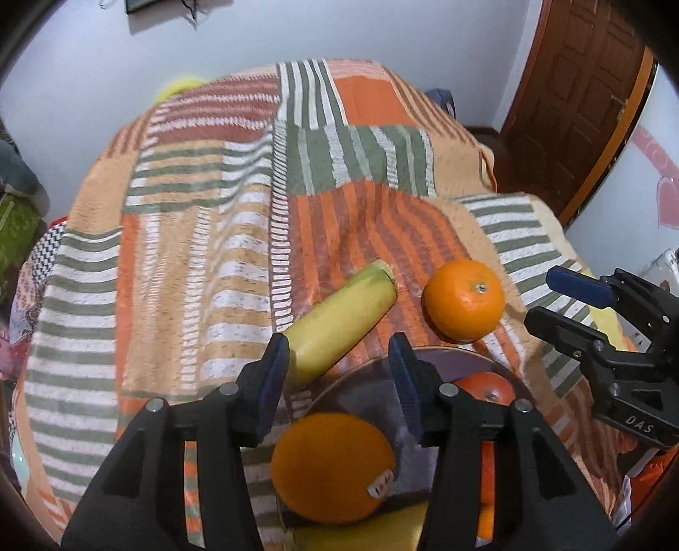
Give the depth of the point at [408, 457] relative to the camera. [centimetres]
Answer: 13.7 cm.
Let me know whether the loose banana at [339, 322] is farther from the camera than 20 cm. (yes/no)
Answer: No.
The point at [256, 115] or the point at [253, 300], farther from camera?
Answer: The point at [256, 115].
what depth is the point at [429, 352] at
[centimetres]
Answer: 16.8 cm.
The point at [256, 115] from the loose banana at [339, 322], distance in centimetres?
Answer: 31.4 cm.
